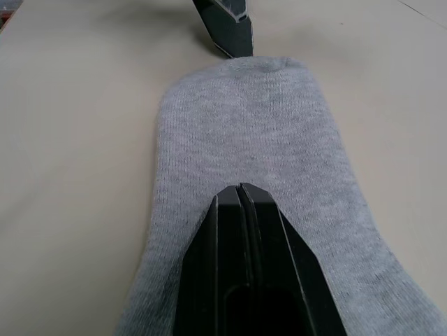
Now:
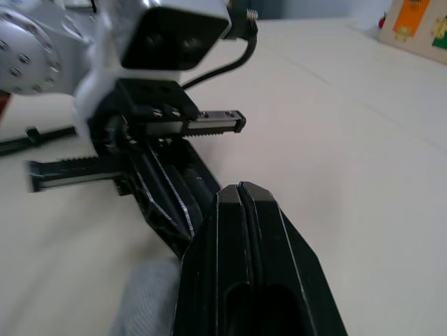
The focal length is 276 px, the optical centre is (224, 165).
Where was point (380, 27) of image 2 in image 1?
out of view
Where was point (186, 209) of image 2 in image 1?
moved
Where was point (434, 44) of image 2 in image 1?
out of view
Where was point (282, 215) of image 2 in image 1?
on the gripper
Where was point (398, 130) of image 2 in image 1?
out of view
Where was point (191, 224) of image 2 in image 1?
moved
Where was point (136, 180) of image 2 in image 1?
moved
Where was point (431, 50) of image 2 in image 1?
out of view
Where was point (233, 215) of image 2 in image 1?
on the gripper
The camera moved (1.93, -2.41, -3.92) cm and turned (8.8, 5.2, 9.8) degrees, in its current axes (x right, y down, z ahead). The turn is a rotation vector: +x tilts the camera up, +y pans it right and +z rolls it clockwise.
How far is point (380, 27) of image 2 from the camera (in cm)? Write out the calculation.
In image 1: out of view, so can't triangulate
Depth: about 55.8 cm
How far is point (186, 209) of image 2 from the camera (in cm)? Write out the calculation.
In image 1: it moved, so can't triangulate
Depth: about 9.7 cm
